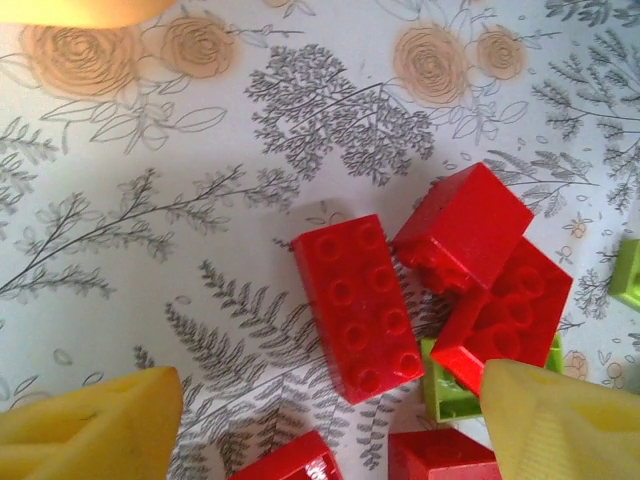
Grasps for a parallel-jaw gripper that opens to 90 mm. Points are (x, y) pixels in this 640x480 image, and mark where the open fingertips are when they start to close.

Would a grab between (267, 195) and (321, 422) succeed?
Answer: No

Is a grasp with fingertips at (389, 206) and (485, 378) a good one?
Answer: Yes

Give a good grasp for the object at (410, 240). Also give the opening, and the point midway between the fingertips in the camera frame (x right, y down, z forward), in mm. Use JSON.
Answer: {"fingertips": [[379, 194], [480, 377]], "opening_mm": 88, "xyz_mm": [44, 19, 161]}

